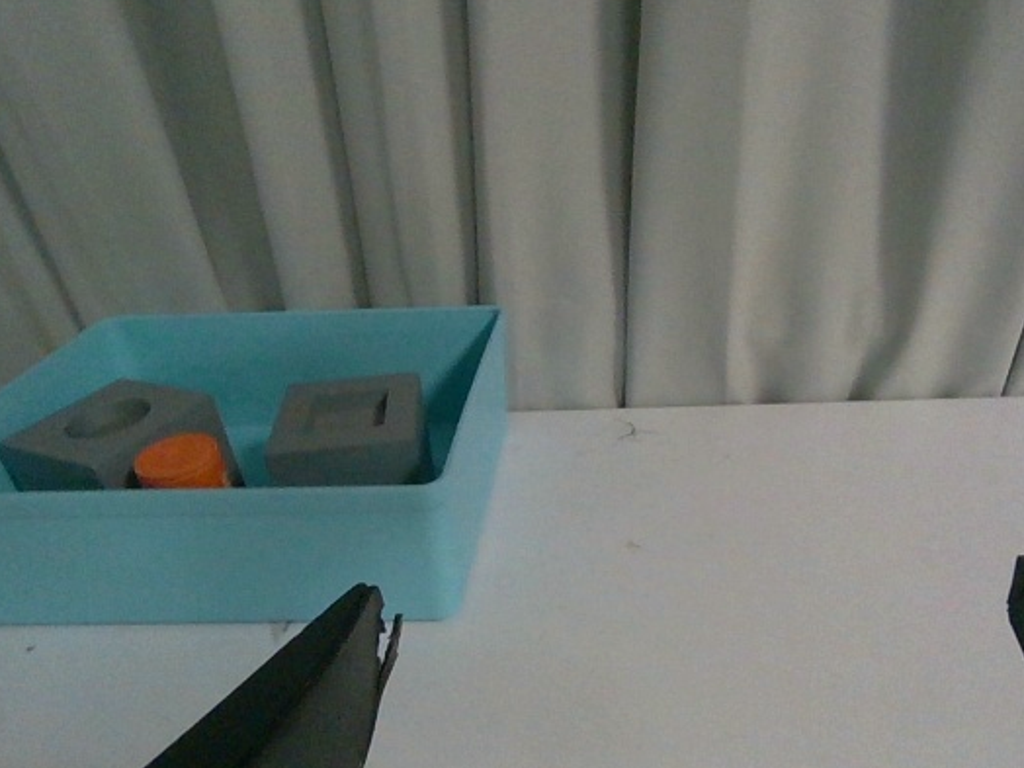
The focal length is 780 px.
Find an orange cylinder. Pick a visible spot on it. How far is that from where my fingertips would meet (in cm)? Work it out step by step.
Where the fingertips would meet: pixel (663, 590), depth ≈ 10.0 cm
Orange cylinder: pixel (186, 460), depth ≈ 46.1 cm
Ahead = object depth − fingertip depth = 46.1 − 10.0 = 36.1 cm
Right of the fingertips ≈ -25.6 cm
Down from the fingertips ≈ 0.4 cm
Straight-line distance = √(ahead² + right² + down²) = √(36.1² + (-25.6)² + 0.4²) = 44.3 cm
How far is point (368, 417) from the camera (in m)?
0.509
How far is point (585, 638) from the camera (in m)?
0.456
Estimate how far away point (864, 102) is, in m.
0.542
